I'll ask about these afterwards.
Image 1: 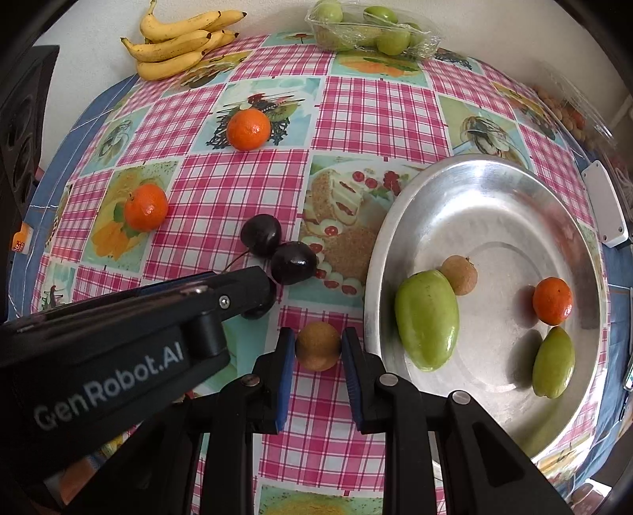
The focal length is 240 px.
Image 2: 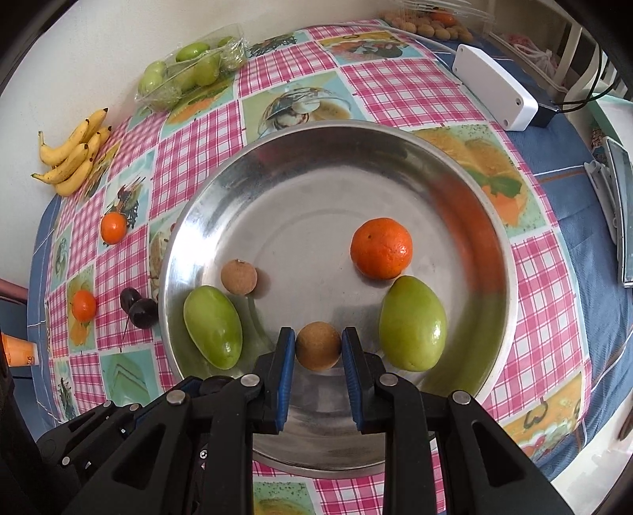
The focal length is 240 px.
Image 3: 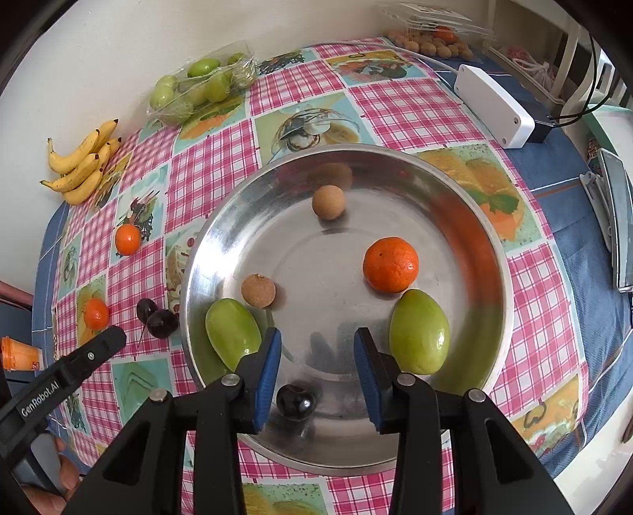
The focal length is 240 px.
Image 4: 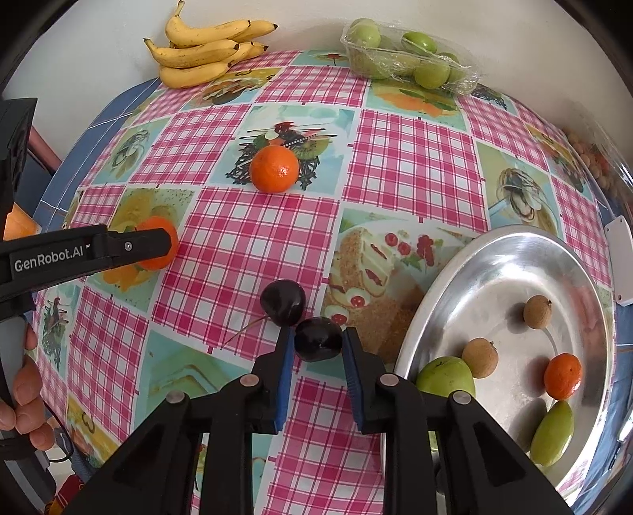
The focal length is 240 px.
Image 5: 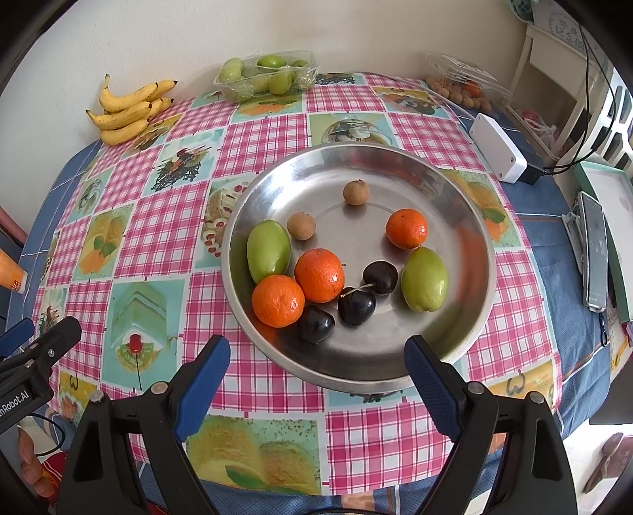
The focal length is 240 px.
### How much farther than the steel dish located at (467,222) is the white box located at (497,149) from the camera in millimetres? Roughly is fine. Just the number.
41

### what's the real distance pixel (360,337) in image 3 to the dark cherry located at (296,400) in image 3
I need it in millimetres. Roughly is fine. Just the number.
70

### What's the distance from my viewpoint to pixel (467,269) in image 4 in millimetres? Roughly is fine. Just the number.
123

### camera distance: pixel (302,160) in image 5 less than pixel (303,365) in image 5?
no

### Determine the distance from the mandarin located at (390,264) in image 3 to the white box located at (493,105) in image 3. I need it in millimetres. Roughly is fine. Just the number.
228

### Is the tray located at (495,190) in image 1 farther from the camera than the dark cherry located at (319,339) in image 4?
yes

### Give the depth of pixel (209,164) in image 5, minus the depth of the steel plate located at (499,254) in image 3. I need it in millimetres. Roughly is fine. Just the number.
153

